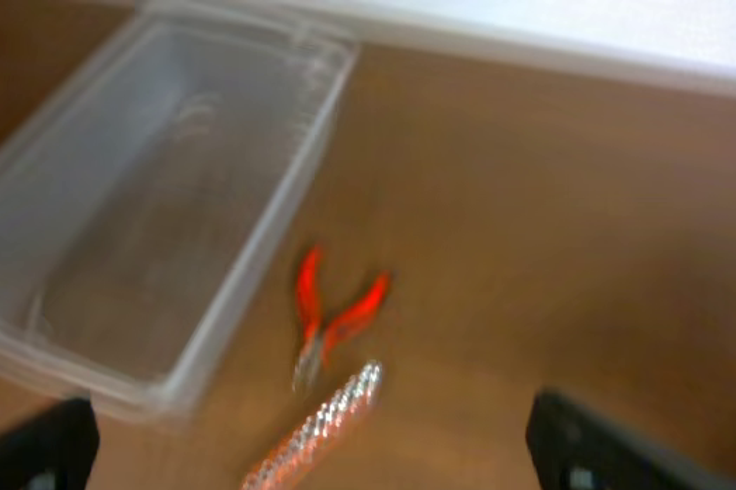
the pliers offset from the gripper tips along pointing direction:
8.4 inches
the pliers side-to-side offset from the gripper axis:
right: 0.2 inches
